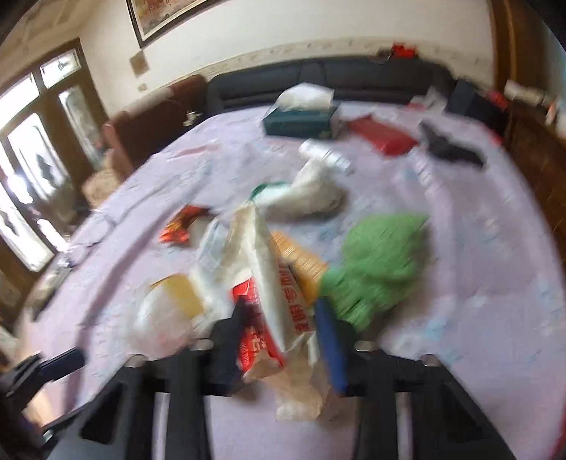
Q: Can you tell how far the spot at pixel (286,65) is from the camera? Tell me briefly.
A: 1.257m or so.
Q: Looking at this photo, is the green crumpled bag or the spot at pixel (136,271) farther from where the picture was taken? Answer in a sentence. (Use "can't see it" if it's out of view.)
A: That would be the spot at pixel (136,271).
